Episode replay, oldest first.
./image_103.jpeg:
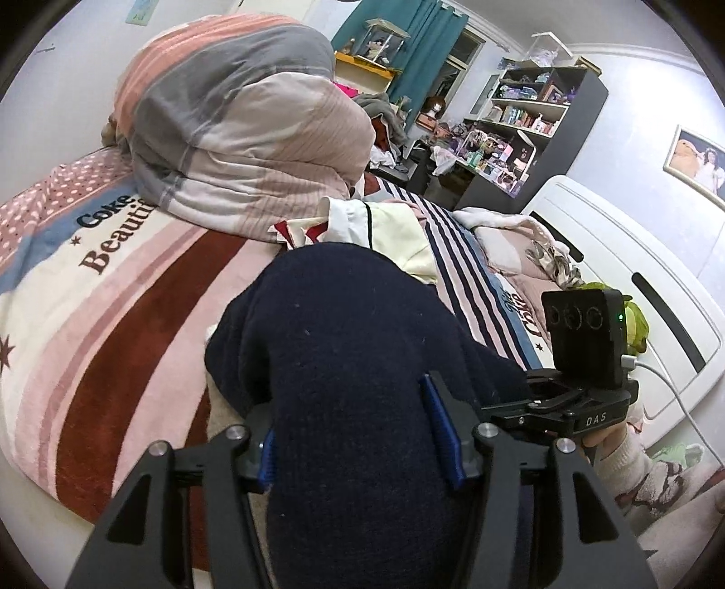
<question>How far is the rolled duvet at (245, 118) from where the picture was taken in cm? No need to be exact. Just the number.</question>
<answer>38</answer>
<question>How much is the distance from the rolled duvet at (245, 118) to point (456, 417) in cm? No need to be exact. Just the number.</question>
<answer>53</answer>
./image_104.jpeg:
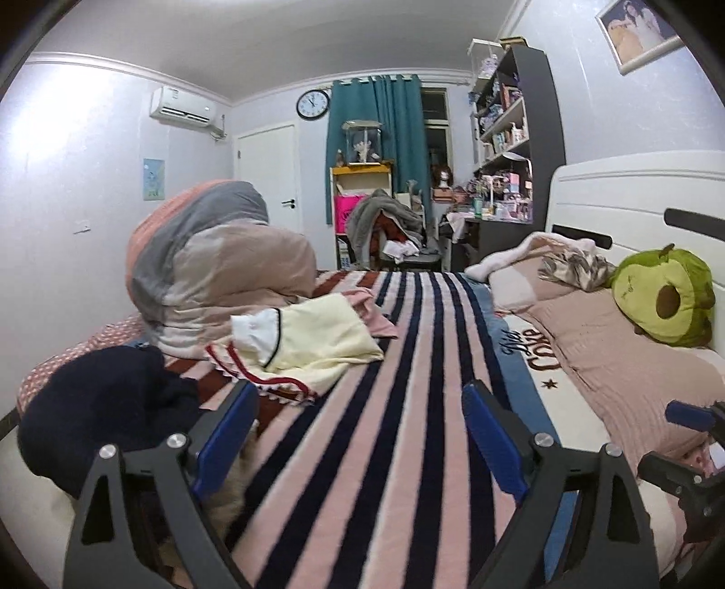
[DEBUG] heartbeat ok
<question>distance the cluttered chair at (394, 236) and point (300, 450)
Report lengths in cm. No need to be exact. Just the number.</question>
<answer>189</answer>
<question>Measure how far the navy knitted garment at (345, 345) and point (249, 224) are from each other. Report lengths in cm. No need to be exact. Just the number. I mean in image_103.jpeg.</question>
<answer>43</answer>
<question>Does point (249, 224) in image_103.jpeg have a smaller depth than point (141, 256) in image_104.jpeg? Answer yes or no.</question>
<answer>yes</answer>
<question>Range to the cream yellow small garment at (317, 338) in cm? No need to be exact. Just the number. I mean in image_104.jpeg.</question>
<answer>61</answer>
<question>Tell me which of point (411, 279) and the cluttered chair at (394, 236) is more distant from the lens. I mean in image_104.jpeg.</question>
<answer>cluttered chair at (394, 236)</answer>
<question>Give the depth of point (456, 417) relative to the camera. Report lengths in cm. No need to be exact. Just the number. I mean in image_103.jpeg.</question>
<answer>9</answer>
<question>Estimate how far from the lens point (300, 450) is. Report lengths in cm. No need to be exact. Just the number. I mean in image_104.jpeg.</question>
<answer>36</answer>
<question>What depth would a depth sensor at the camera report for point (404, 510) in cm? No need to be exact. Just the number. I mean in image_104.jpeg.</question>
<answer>26</answer>
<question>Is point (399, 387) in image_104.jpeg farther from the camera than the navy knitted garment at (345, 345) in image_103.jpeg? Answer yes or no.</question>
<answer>yes</answer>
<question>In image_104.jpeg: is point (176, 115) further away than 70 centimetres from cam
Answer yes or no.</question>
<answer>yes</answer>
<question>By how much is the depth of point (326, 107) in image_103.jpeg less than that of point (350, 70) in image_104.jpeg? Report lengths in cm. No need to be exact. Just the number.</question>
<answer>190</answer>
